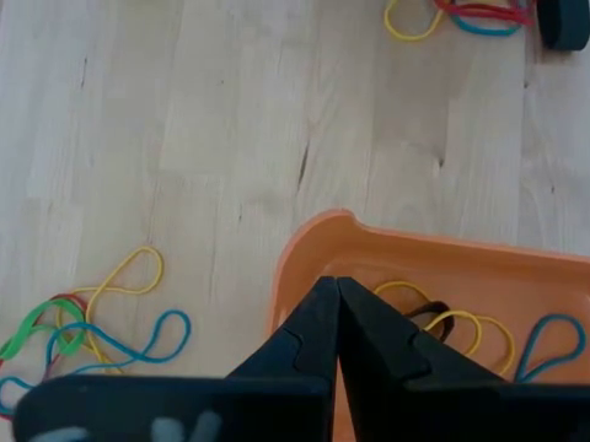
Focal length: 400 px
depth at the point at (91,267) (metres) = 0.262
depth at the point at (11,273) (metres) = 0.265
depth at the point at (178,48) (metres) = 0.281
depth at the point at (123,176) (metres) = 0.270
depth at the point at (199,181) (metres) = 0.266
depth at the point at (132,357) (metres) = 0.252
